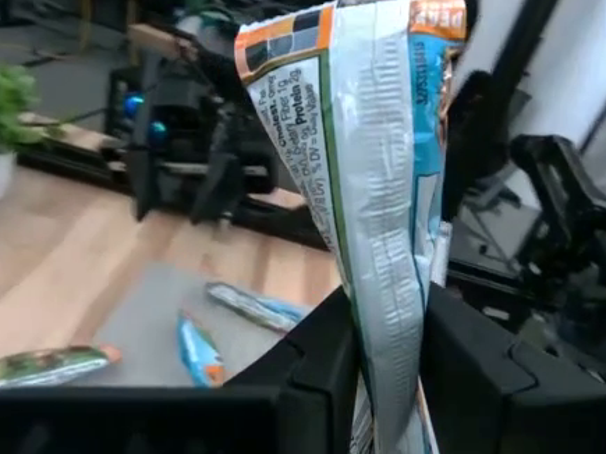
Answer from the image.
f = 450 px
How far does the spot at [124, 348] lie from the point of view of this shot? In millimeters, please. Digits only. 447
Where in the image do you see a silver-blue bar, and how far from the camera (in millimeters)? [379, 180], 79 mm
